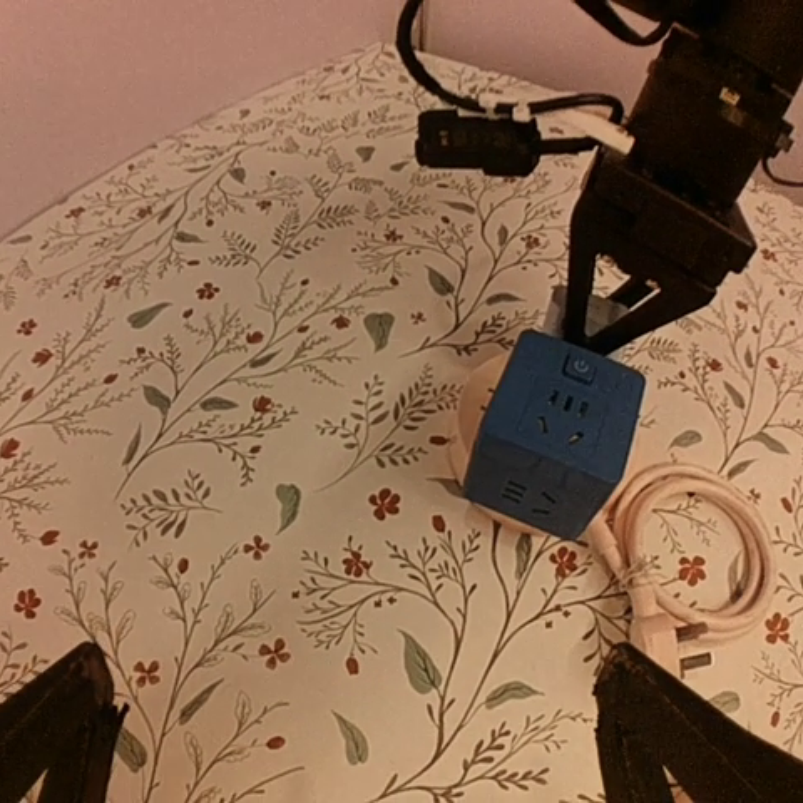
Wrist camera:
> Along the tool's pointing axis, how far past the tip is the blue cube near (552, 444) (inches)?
4.6 in
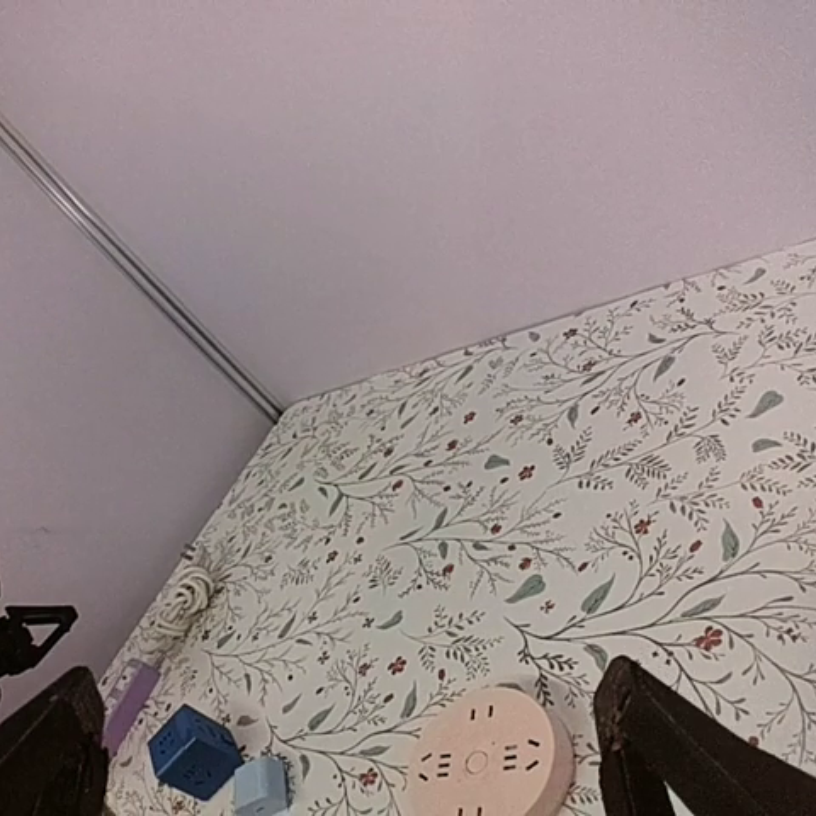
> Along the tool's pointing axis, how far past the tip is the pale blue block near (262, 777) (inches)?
6.7 in
